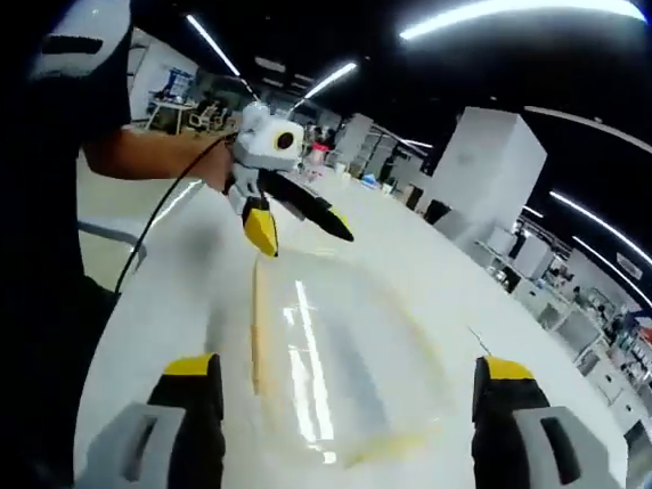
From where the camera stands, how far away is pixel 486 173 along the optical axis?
2441mm

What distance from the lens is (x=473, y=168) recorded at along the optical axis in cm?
264.4

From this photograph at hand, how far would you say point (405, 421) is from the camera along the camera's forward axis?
183 mm

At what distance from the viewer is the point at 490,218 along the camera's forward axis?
2.596 m

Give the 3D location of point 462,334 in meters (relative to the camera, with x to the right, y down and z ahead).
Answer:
(0.254, 0.169, 0.377)

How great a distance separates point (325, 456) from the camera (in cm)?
13.3

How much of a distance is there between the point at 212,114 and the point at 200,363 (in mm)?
6850

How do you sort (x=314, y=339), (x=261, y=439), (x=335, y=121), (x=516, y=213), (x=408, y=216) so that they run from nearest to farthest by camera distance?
1. (x=261, y=439)
2. (x=314, y=339)
3. (x=408, y=216)
4. (x=516, y=213)
5. (x=335, y=121)

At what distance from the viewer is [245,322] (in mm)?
234

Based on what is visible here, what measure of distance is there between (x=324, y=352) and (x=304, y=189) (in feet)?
0.626

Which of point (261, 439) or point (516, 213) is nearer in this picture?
point (261, 439)

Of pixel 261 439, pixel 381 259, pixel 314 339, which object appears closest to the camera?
pixel 261 439

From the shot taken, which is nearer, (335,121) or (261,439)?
(261,439)

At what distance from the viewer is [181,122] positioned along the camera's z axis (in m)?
4.541

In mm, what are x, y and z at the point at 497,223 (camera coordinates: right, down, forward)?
(2311, -310, 2658)

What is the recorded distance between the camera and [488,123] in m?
2.473

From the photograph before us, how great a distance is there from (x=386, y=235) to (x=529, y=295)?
1.961 m

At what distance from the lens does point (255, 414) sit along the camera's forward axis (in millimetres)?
149

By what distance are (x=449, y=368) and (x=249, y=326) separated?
0.276 meters

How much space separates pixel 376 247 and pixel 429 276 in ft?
0.519

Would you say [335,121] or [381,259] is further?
[335,121]

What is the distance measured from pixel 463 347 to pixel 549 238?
6081 mm

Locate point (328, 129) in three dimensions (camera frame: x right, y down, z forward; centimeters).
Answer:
(2.8, -318.2, 611.5)
